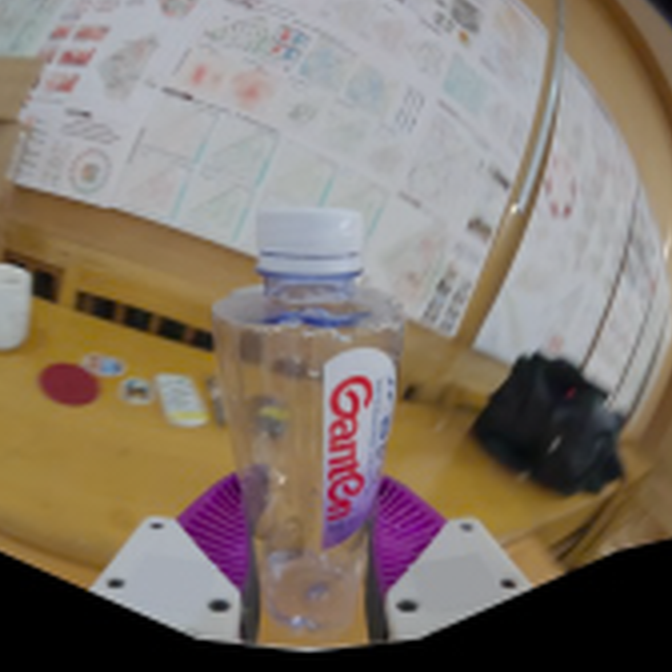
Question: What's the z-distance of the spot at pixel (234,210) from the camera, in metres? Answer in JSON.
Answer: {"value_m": 0.580}

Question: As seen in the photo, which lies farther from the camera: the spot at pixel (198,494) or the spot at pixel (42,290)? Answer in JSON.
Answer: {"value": "spot at pixel (42,290)"}

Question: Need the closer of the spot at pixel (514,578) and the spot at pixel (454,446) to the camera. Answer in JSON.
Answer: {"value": "spot at pixel (514,578)"}

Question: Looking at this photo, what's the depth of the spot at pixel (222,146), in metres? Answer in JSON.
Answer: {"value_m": 0.527}

